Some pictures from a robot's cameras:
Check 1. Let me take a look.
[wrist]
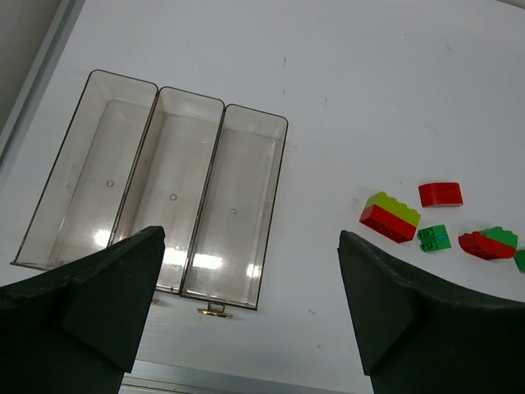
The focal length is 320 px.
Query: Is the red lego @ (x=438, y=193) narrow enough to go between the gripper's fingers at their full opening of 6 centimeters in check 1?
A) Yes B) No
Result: A
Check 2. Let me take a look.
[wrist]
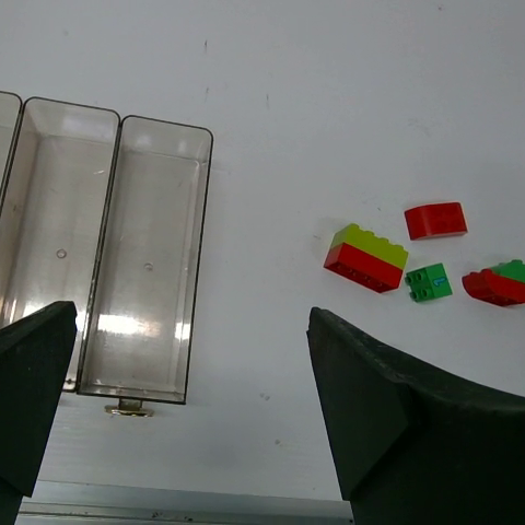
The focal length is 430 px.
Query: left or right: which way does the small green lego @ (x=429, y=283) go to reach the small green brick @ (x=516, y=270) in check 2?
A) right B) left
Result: A
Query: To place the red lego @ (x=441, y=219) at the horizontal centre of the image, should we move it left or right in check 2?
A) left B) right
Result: A
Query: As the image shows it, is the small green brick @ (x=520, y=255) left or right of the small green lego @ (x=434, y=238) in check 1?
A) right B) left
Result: A
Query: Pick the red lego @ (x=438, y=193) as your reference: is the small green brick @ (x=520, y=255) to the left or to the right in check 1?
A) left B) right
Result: B
